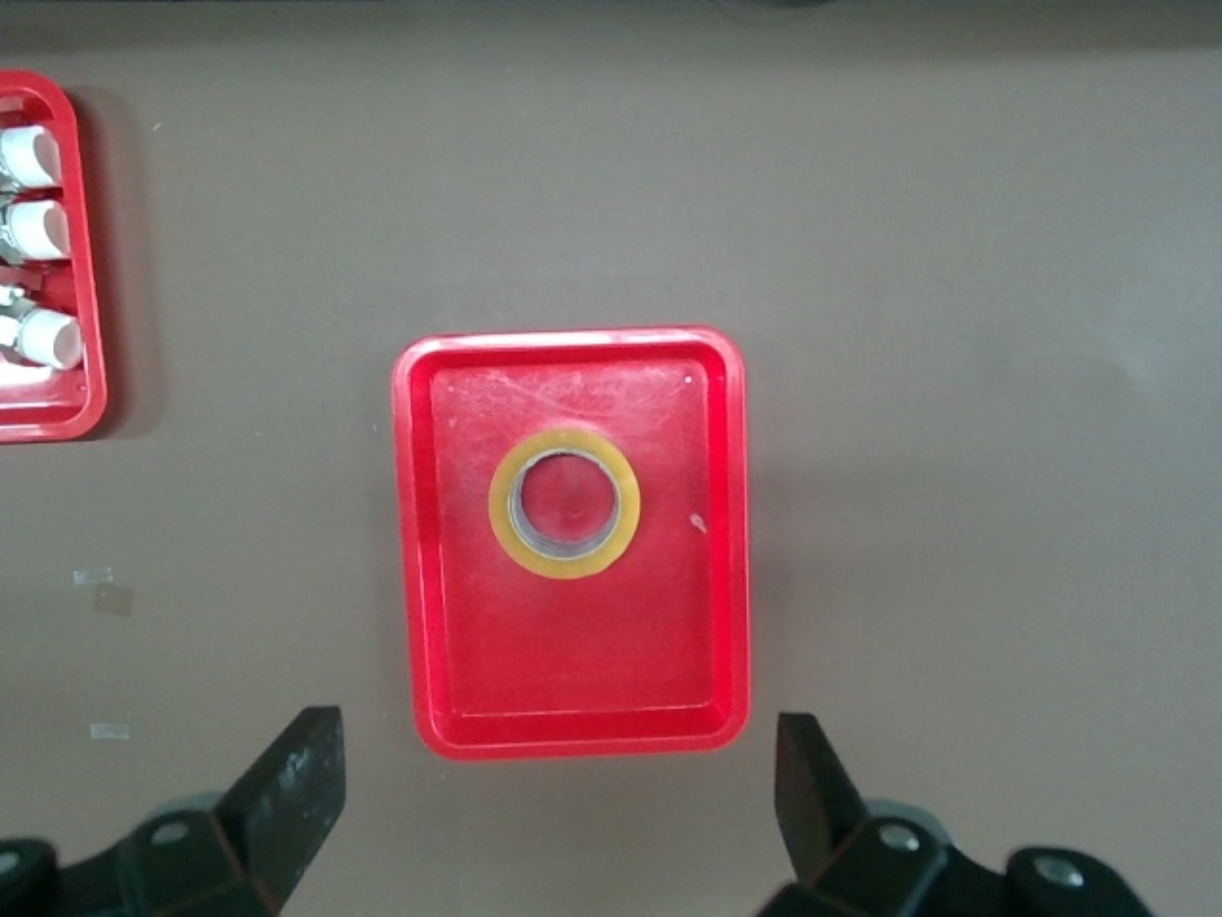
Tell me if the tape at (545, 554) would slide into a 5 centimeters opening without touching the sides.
no
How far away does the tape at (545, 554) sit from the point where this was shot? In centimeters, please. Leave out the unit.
54.7
